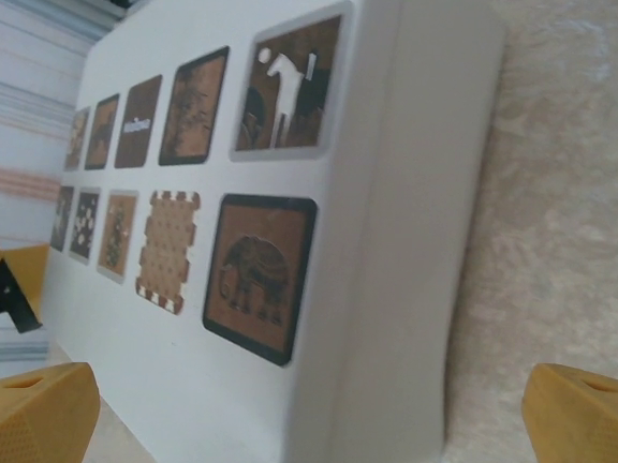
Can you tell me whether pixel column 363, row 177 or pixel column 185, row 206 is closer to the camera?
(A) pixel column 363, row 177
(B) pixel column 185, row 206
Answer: A
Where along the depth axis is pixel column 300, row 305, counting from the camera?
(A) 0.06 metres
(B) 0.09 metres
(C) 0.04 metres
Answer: B
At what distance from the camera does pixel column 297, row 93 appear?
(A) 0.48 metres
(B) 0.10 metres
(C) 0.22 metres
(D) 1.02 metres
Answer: B
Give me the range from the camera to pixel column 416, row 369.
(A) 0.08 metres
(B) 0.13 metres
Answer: B
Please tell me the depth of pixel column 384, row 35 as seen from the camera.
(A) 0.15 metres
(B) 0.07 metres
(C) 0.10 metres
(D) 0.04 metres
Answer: C
